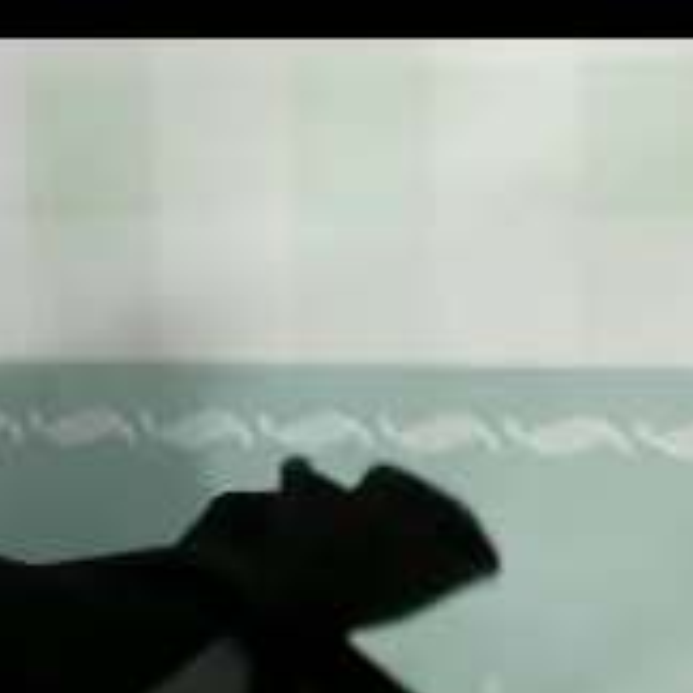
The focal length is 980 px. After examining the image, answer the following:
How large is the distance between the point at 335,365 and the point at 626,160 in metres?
0.099

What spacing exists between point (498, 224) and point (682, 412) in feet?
0.245

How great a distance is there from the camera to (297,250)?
296 mm

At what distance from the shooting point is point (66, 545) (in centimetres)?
30.1

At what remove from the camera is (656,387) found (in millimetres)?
287

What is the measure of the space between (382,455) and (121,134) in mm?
124

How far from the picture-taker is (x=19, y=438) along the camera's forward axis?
0.992ft

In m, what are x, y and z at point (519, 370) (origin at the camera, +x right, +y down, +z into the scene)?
(0.050, 0.007, 0.290)

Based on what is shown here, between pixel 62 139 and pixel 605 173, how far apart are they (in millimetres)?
159

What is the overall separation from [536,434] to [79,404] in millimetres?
139

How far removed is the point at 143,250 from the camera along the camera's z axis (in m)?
0.299

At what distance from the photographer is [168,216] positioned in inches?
11.75

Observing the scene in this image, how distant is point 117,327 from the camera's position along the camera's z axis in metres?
0.300

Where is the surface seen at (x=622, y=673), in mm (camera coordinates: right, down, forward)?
(81, 96, 286)

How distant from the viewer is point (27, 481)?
30.2 cm

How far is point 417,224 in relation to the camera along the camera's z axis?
11.56 inches

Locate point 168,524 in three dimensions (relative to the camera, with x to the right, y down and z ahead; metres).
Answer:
(-0.055, 0.055, 0.299)

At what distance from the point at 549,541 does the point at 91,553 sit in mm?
140
